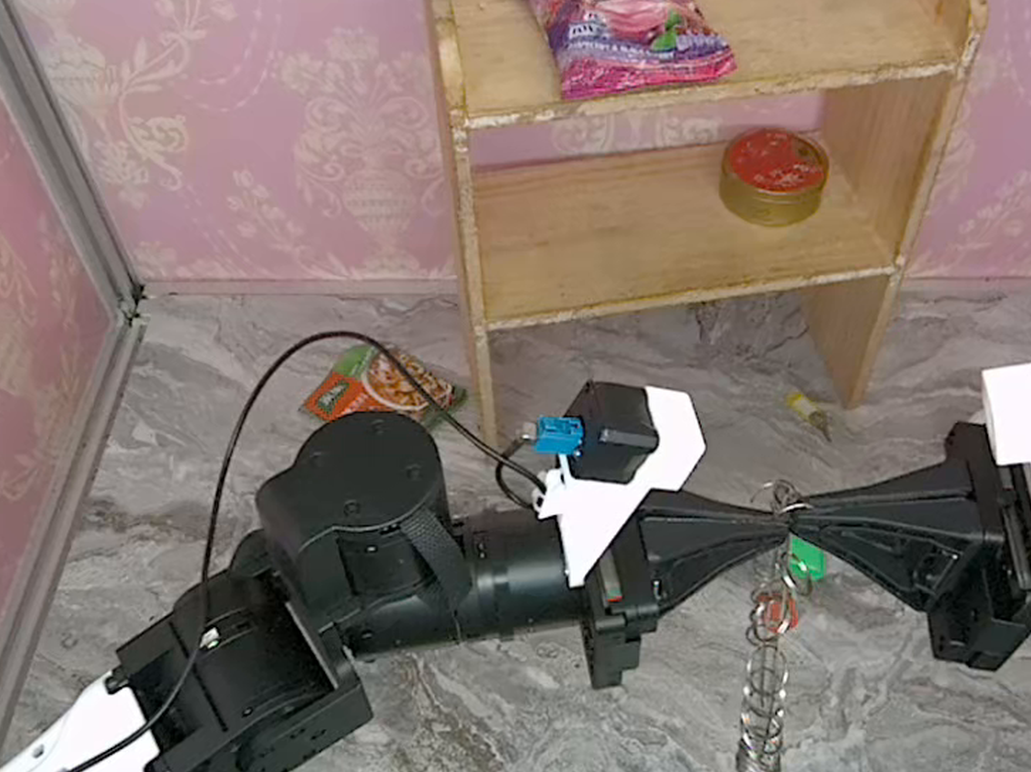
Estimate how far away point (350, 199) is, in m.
1.190
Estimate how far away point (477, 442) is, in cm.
41.8
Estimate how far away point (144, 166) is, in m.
1.151
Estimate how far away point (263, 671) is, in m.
0.429
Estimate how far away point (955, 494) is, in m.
0.474
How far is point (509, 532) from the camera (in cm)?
46.5
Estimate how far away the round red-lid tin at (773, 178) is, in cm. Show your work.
Edges: (723, 161), (823, 194)
True span ≈ 9.8 cm
Apparent span = √((823 − 723)² + (194 − 161)²) = 105 px
Focal length ≈ 1050 px
Depth = focal length × true span ÷ apparent span = 1050 × 9.8 ÷ 105 = 98.0 cm
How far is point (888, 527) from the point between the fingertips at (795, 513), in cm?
4.2
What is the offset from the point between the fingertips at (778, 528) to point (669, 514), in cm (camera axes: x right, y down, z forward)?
-5.4, -1.0, -2.4
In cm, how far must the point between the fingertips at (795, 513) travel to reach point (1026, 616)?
10.6
